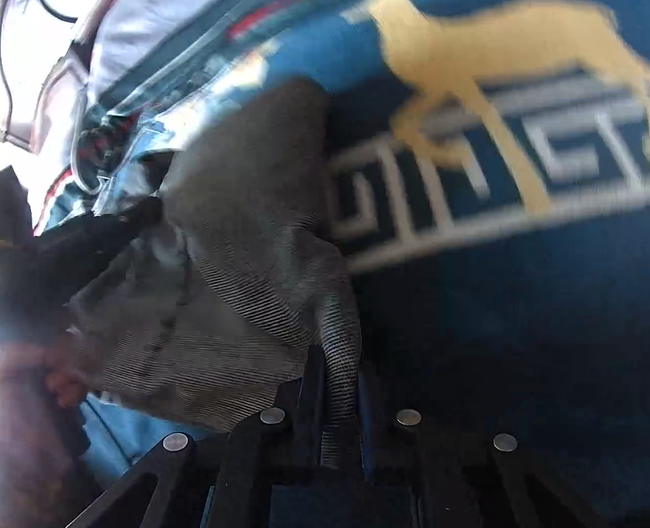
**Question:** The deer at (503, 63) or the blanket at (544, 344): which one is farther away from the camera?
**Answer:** The deer.

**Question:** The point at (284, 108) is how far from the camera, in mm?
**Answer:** Approximately 148 mm.

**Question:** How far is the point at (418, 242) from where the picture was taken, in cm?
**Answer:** Approximately 11.4 cm.

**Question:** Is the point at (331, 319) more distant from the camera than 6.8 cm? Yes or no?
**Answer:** Yes.

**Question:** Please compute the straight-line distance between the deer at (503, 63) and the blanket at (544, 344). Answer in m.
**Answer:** Approximately 0.124 m.

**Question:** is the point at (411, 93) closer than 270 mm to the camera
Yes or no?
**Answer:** Yes.

